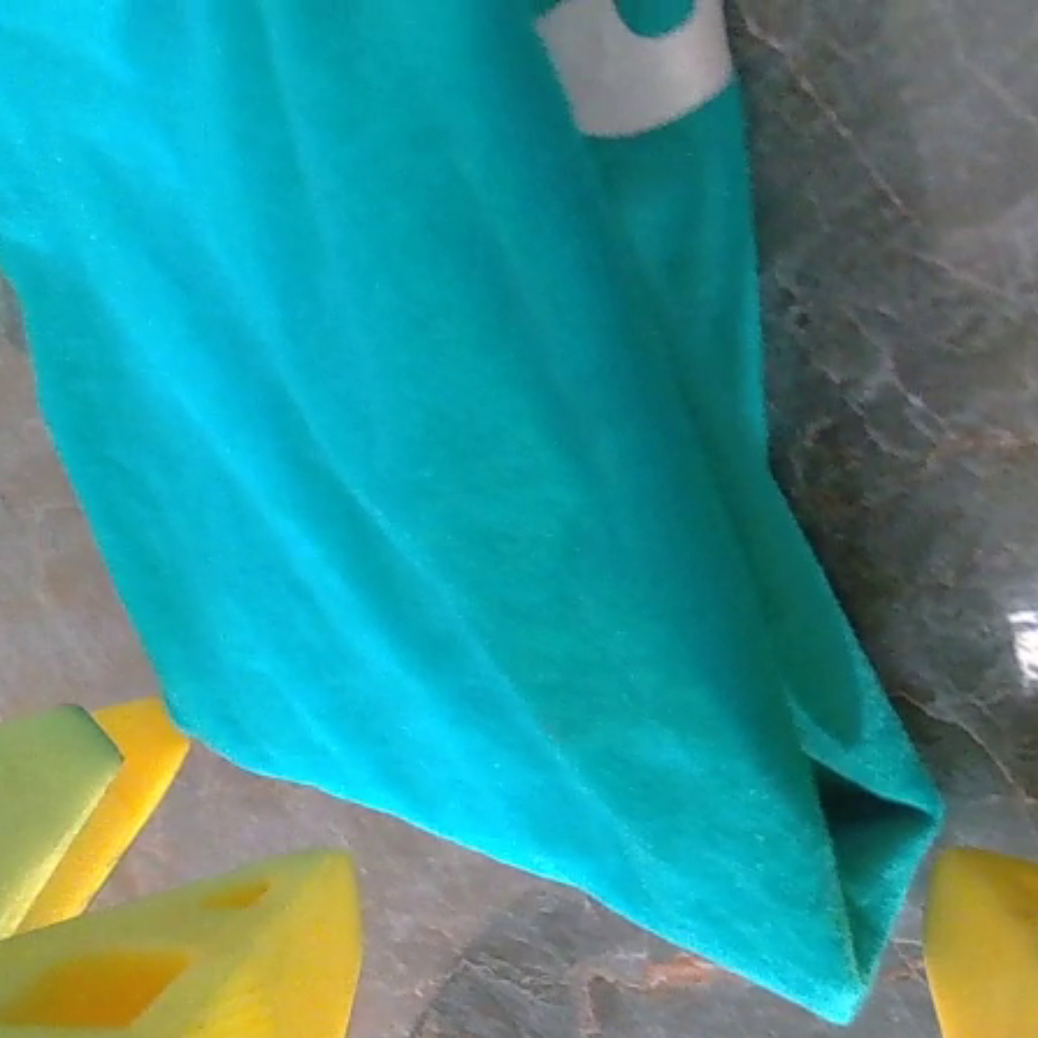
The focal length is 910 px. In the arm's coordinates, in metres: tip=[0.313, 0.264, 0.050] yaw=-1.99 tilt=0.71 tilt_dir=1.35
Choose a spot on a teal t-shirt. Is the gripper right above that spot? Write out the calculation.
Teal t-shirt: pixel (384, 279)
Where the gripper would land: (691, 840)
Gap right in the picture: about -0.037 m
Gap up in the picture: about 0.055 m
Picture right, in the arm's axes = (cos(yaw), sin(yaw)) = (cos(-1.99), sin(-1.99)) = (-0.407, -0.913)
Picture up, in the arm's axes = (-sin(yaw), cos(yaw)) = (0.913, -0.407)
Move = gap right * picture right + gap up * picture up = -0.037 * (-0.407, -0.913) + 0.055 * (0.913, -0.407) = (0.065, 0.011) m
New position = tip + move = (0.313, 0.264) + (0.065, 0.011) = (0.378, 0.275) m
Distance to move = sqrt(0.065^2 + 0.011^2) = 0.066 m
Lined up (within 0.02 m)? 0.066 >= 0.02, so no
